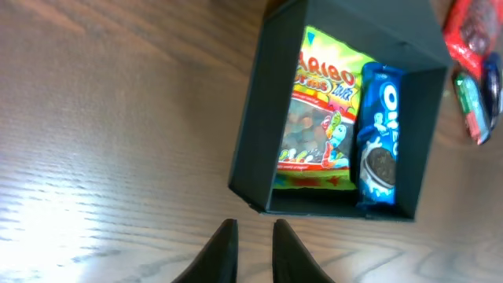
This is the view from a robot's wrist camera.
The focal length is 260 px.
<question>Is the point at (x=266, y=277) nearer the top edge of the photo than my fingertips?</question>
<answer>No.</answer>
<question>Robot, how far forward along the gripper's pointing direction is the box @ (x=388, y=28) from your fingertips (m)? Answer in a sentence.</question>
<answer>Ignoring sideways offset, the box @ (x=388, y=28) is ahead of the fingertips along the gripper's pointing direction by 0.187 m.</answer>
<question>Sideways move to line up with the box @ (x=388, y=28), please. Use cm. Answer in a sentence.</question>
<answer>In the left-right direction, the box @ (x=388, y=28) is displaced from the claw by 12.6 cm to the right.</answer>
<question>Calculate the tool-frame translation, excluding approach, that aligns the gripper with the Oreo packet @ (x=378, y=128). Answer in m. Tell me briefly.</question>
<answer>Go 0.146 m to the right and 0.045 m down.</answer>
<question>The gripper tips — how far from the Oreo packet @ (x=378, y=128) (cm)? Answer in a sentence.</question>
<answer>The gap between the jaw tips and the Oreo packet @ (x=378, y=128) is about 25.5 cm.</answer>
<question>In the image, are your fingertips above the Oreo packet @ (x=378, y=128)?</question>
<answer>No.</answer>
